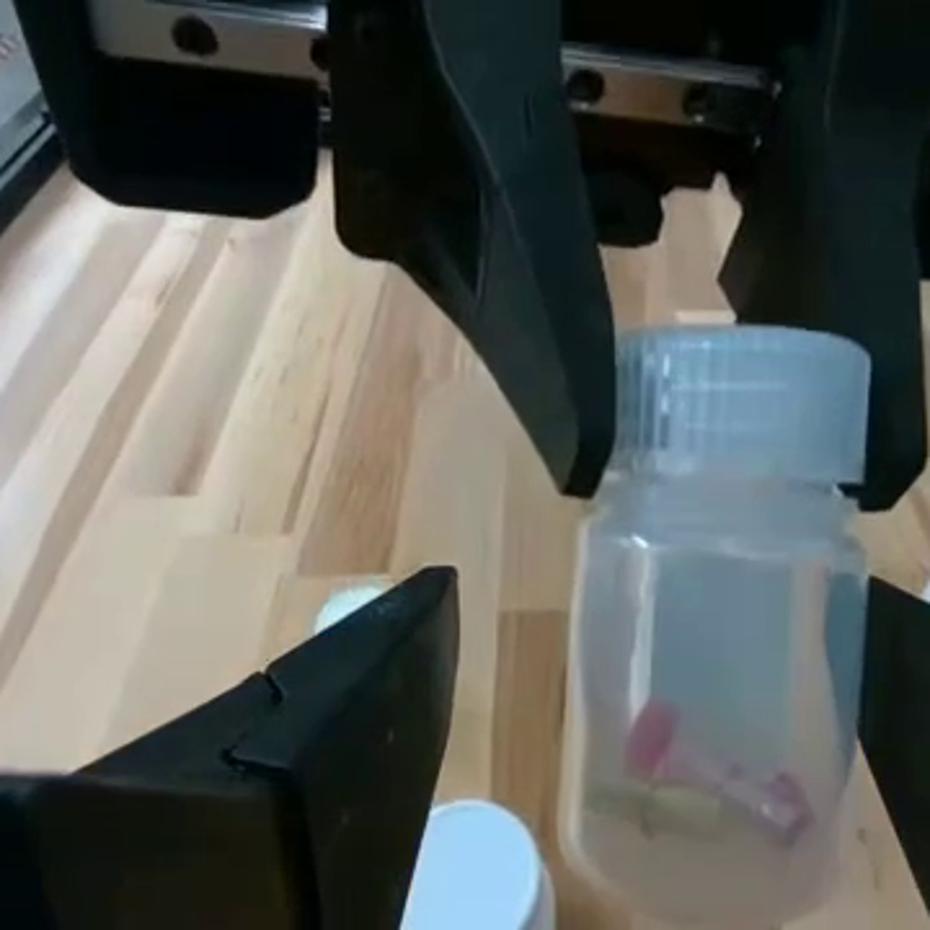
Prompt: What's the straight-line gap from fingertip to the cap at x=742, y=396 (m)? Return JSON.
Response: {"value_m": 0.035}

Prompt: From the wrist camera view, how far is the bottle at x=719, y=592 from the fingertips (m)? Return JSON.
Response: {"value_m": 0.022}

